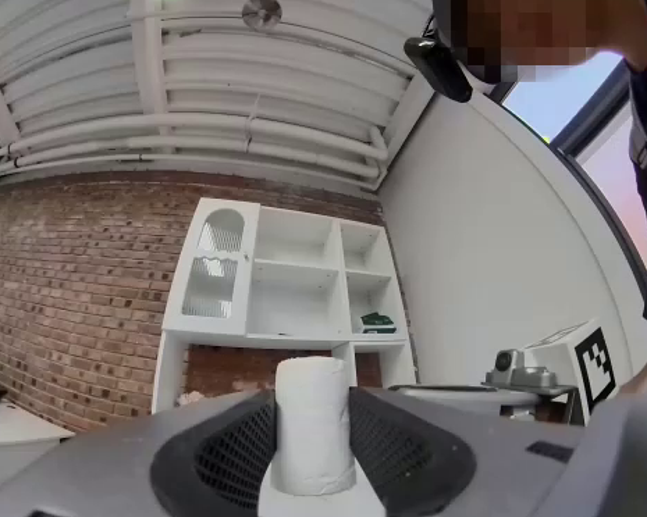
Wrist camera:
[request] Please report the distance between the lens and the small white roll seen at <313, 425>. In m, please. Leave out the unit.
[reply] 0.09
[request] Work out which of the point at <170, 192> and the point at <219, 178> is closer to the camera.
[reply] point at <170, 192>
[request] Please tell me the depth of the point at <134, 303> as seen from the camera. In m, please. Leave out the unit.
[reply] 0.89
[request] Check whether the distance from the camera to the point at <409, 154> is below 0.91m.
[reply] no
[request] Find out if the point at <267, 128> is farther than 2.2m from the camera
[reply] no
